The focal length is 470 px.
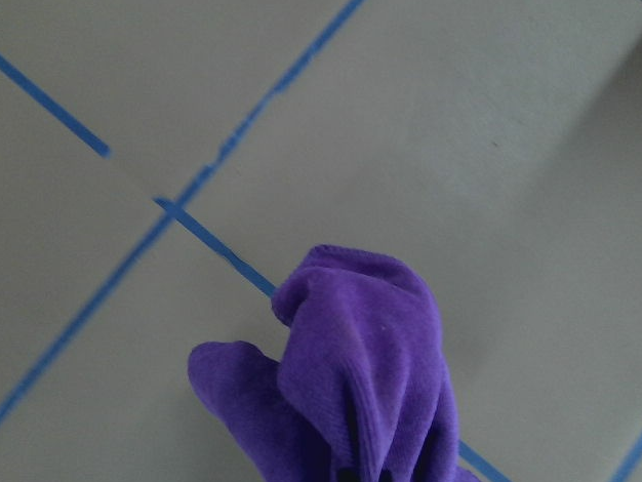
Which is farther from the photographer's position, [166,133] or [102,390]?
[166,133]

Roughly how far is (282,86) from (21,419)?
337 mm

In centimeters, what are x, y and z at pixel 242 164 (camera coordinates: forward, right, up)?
(39.2, -6.5, 6.3)

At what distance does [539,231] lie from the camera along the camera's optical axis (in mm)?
387

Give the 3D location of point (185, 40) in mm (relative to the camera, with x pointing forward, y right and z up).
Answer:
(405, -116, 171)

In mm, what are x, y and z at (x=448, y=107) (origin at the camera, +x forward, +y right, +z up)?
(399, 108, 113)

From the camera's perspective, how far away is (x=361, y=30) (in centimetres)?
40.6

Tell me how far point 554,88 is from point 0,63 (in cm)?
47.0

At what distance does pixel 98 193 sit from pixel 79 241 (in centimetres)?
4.2

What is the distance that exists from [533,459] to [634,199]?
0.744 ft

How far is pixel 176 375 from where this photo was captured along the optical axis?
0.373m

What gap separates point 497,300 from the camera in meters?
0.380

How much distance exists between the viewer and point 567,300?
381 millimetres

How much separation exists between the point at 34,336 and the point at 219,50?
0.911ft

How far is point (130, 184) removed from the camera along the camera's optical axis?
39.0 centimetres

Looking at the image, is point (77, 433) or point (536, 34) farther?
point (536, 34)

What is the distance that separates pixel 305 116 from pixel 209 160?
87 mm

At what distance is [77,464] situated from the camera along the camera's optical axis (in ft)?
1.195

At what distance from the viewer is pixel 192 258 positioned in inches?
15.09

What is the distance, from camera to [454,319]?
0.378 m

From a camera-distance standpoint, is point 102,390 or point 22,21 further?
point 22,21
